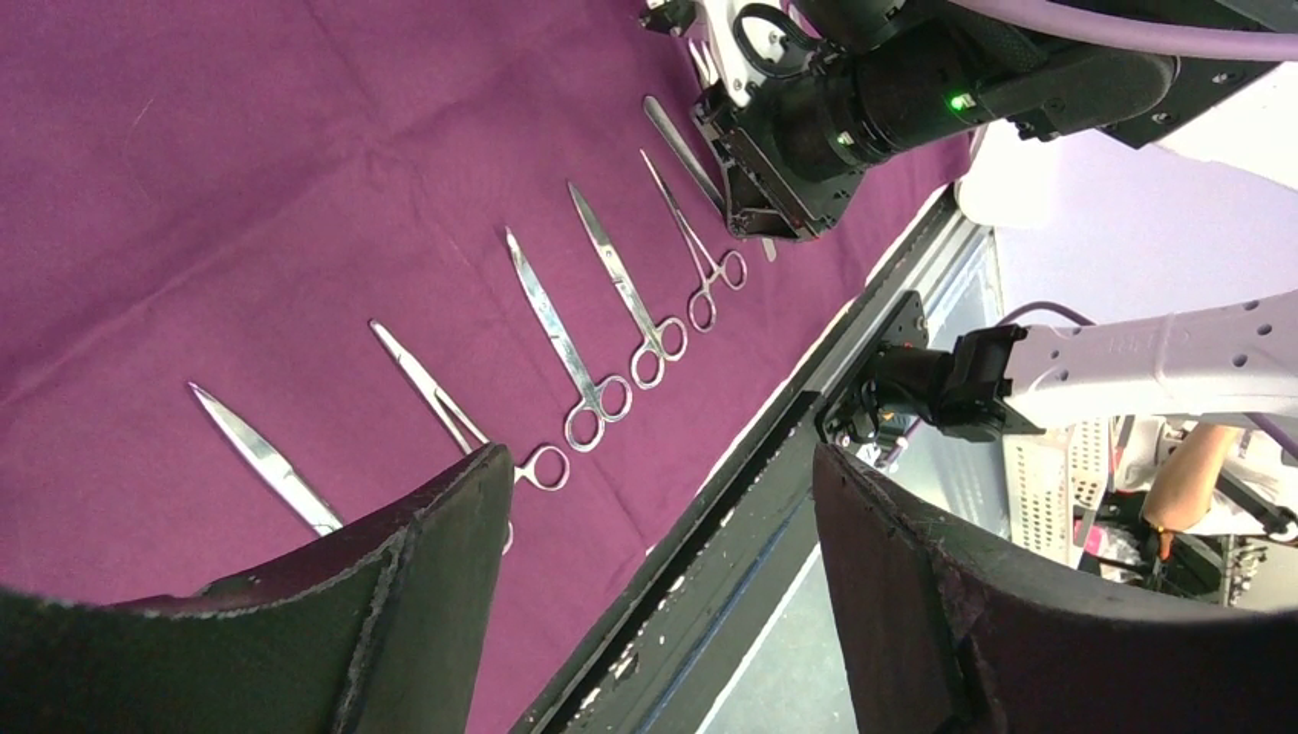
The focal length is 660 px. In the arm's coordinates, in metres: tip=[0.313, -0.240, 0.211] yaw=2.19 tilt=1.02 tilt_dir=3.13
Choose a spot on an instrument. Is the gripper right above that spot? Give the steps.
Instrument: at (655, 344)
Going straight down, the gripper lands at: (351, 374)
Offset right in the image: about 0.185 m
Offset up in the image: about 0.003 m
Image right, in the arm's axes = (cos(yaw), sin(yaw)) = (cos(2.19), sin(2.19)) = (-0.580, 0.814)
Image up, in the arm's axes = (-sin(yaw), cos(yaw)) = (-0.814, -0.580)
Move = offset right * image right + offset up * image up = 0.185 * (-0.580, 0.814) + 0.003 * (-0.814, -0.580) = (-0.110, 0.149) m
New position = tip + move = (0.313, -0.240) + (-0.110, 0.149) = (0.203, -0.091) m
Length of the move = sqrt((-0.110)^2 + 0.149^2) = 0.185 m
Lined up (within 0.02 m)? 0.185 >= 0.02, so no
